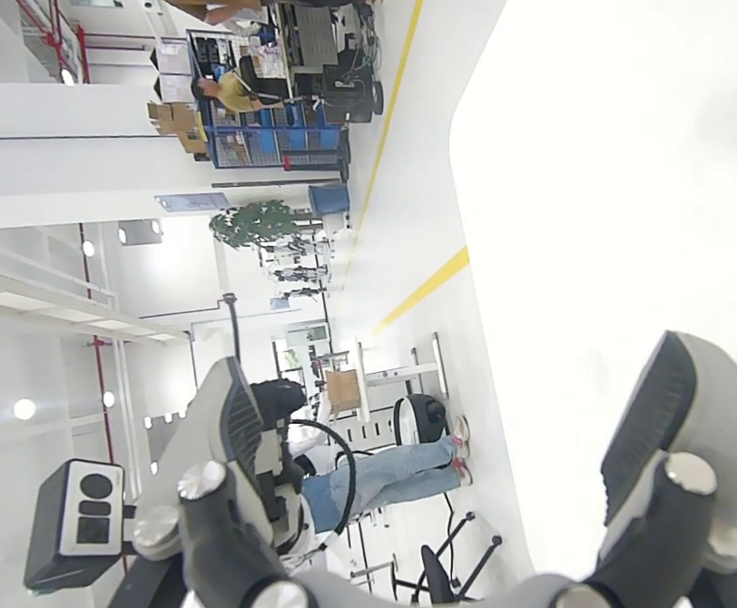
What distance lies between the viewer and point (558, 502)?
0.36 meters

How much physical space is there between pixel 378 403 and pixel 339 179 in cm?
336.5

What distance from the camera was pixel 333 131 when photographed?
4988 millimetres

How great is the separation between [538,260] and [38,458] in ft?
19.94

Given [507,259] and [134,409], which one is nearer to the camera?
[507,259]

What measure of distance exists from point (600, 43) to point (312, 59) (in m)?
3.88

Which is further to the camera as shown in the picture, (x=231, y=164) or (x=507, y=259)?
(x=231, y=164)

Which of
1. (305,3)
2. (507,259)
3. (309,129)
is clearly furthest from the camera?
(309,129)

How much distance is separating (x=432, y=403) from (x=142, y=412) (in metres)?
5.21

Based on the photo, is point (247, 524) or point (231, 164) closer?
point (247, 524)

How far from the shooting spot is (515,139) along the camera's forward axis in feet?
1.21

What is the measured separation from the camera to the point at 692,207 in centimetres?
19.6

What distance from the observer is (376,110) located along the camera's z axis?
3.66m

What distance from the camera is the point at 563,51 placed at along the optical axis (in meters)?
0.29

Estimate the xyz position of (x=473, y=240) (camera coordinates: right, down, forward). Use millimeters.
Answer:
(134, -77, 496)

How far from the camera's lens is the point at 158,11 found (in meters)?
5.35

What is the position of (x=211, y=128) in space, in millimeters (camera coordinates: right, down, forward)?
(-1543, -1788, 4663)

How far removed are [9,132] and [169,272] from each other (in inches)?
93.53

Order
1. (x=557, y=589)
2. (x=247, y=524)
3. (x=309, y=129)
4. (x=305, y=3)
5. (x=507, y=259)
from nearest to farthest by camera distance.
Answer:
(x=557, y=589), (x=247, y=524), (x=507, y=259), (x=305, y=3), (x=309, y=129)

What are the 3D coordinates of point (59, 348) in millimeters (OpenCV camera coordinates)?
(-3693, 585, 5690)

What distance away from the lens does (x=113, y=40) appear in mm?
6477

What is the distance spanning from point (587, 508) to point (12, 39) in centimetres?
766.5

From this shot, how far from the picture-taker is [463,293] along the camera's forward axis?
2278mm
